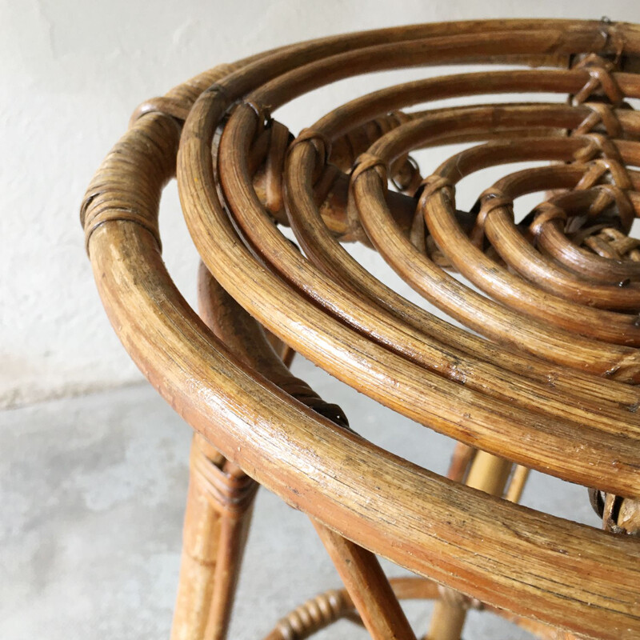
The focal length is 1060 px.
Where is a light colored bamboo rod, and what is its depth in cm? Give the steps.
Pixel: (517, 484)
Edges: (510, 502), (523, 466)
Apparent size = sqrt((523 - 510)^2 + (502 - 466)^2) = 38 px
Actual size ≈ 2.6 cm
Depth = focal length * actual size / apparent size = 1060 * 2.6 / 38 = 72.5 cm
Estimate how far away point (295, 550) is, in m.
0.882
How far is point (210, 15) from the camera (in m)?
0.890
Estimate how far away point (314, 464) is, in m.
0.358
